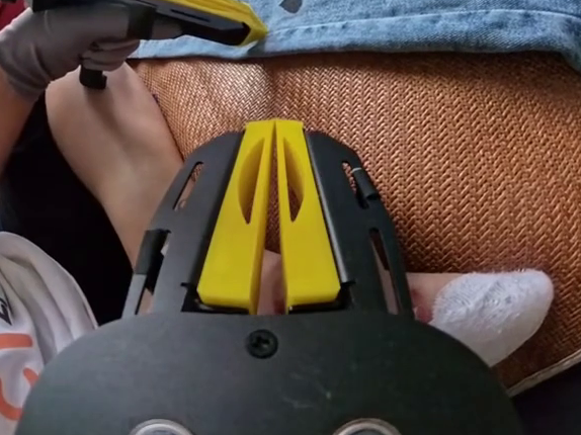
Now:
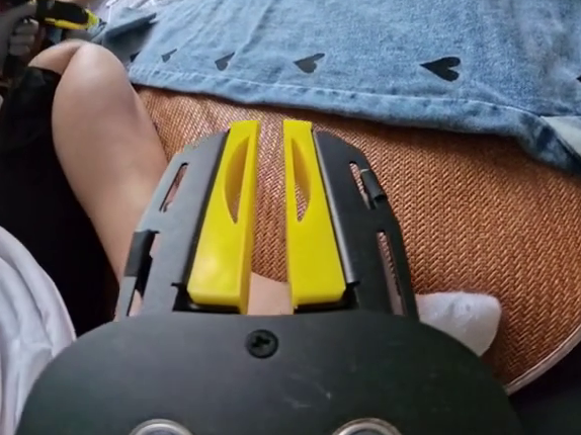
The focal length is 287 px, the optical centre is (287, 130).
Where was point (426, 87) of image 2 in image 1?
[433, 0]
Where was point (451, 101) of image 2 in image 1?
[468, 14]
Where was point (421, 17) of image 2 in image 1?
out of view
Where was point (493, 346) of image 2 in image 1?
[540, 330]
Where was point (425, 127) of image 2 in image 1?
[438, 51]
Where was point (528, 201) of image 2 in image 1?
out of view
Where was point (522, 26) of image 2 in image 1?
out of view
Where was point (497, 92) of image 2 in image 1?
out of view
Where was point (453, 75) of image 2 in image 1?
out of view
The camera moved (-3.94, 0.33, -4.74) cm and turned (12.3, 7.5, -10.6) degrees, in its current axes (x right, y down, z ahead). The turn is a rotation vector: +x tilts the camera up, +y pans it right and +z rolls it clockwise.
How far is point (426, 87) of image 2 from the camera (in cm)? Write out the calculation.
Match in image 1: (433, 0)
Lens distortion: too large to triangulate
Depth ≈ 25.4 cm
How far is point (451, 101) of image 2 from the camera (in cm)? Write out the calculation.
Match in image 1: (468, 14)
Lens distortion: too large to triangulate
Depth ≈ 23.2 cm
